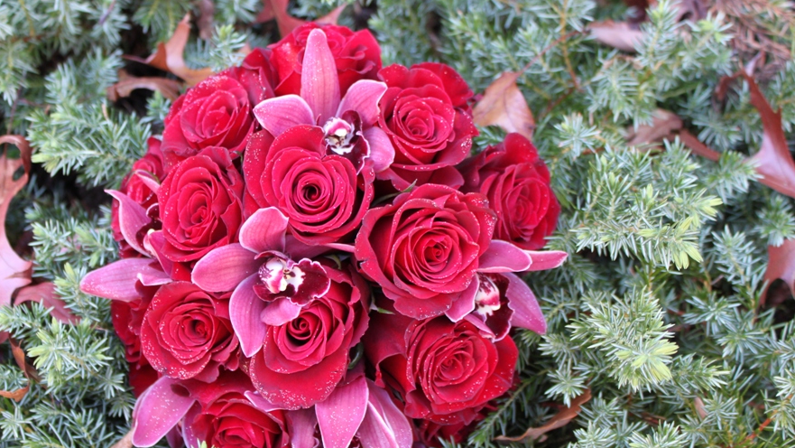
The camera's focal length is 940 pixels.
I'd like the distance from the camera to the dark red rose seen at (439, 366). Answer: 44.4 centimetres
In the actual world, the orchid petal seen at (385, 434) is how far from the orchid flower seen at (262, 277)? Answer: 9.7 centimetres
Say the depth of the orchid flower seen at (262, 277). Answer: 43.8 centimetres
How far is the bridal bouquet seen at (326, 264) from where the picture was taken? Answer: 44.4 centimetres
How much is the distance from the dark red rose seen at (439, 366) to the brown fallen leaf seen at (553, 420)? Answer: 9.9 centimetres
